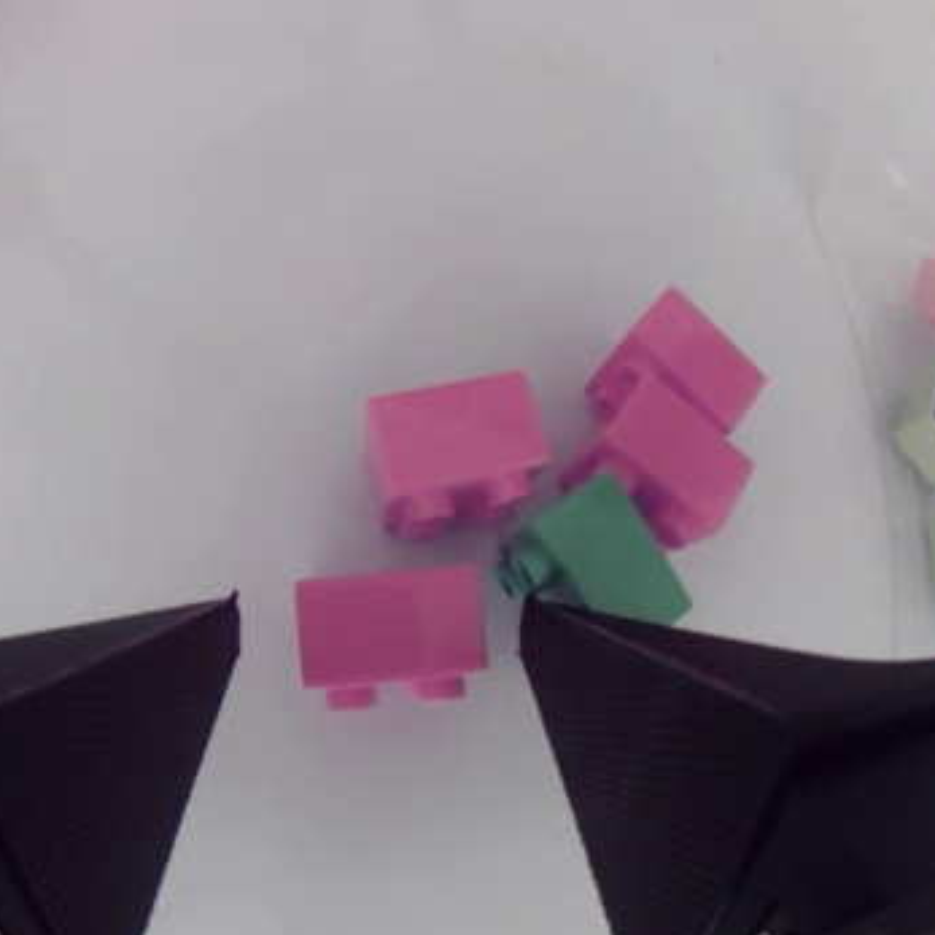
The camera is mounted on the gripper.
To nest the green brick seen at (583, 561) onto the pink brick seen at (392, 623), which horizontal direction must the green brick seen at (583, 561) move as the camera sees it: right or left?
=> Left
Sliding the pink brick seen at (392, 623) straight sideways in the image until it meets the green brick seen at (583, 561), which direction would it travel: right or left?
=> Right
